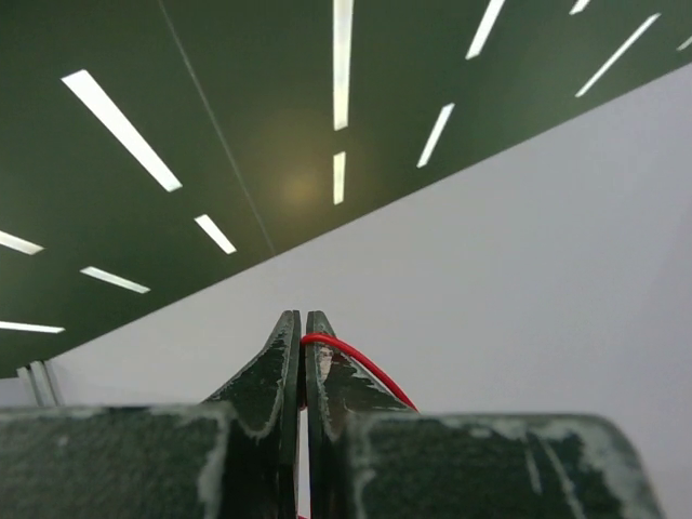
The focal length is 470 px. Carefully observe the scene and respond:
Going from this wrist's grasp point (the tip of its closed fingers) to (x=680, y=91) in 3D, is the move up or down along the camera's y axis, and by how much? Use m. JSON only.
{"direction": "up", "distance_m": 0.277}

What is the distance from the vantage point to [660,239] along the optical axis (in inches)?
27.90

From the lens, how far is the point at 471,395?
0.665 m

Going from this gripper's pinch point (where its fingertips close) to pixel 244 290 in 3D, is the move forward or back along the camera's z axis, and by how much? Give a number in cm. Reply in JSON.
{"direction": "forward", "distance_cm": 54.0}

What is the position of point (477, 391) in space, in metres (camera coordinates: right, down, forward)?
(0.182, 0.185, 0.666)

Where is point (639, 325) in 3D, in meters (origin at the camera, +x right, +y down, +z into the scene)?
(0.412, 0.094, 0.686)

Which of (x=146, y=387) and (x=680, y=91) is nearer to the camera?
(x=146, y=387)

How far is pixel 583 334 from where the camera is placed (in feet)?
2.240

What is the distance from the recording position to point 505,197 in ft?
2.358

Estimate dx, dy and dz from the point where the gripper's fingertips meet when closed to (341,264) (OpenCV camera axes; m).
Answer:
(0.004, -0.012, 0.548)

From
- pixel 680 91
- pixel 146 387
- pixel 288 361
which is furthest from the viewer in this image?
pixel 680 91

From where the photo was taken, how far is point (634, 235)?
710 mm

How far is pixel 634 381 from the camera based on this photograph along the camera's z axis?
2.204 feet

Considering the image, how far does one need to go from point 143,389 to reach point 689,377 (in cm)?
76.9

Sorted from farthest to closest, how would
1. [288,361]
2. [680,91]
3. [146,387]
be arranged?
[680,91] → [146,387] → [288,361]

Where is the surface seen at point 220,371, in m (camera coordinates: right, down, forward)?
(-0.184, 0.163, 0.668)

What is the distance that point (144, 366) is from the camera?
26.32 inches

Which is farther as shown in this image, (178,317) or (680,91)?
(680,91)

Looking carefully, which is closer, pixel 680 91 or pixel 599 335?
pixel 599 335

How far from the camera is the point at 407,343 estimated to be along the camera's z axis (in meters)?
0.677

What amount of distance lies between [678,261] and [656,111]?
0.232 m

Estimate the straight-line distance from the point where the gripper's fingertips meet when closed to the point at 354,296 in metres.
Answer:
0.541

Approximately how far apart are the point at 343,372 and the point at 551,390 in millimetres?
660

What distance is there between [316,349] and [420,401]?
1.949ft

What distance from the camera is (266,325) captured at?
67.9 cm

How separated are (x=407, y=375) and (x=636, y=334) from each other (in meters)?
0.327

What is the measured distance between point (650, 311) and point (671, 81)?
362 mm
